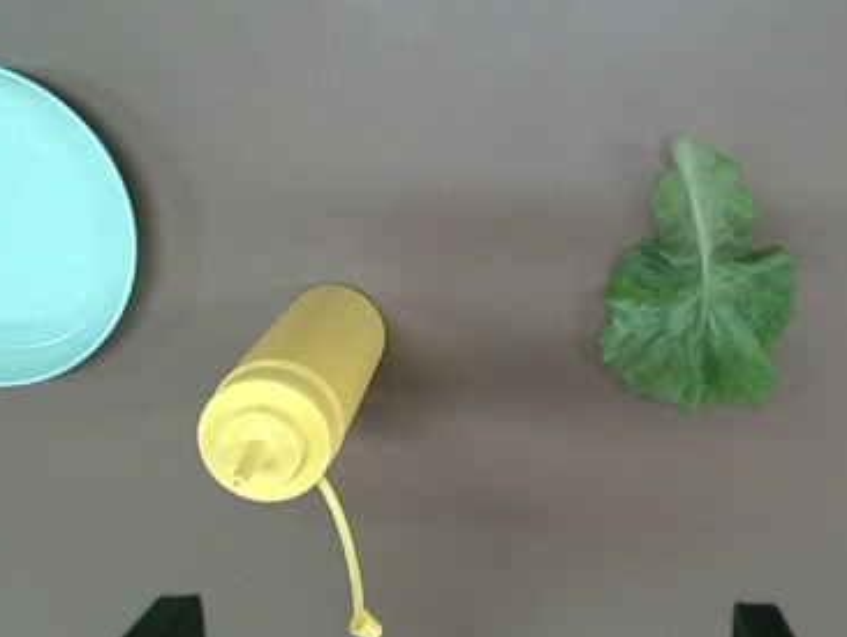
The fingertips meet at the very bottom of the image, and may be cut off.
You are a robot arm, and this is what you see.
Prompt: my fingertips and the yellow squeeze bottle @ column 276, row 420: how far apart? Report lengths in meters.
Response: 0.254

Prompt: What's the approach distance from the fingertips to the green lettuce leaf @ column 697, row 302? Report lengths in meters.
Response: 0.376

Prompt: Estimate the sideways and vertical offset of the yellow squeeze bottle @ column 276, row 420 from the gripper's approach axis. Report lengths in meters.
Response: 0.102 left, then 0.022 down

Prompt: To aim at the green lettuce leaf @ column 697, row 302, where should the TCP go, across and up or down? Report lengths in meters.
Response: 0.111 right, then 0.012 up

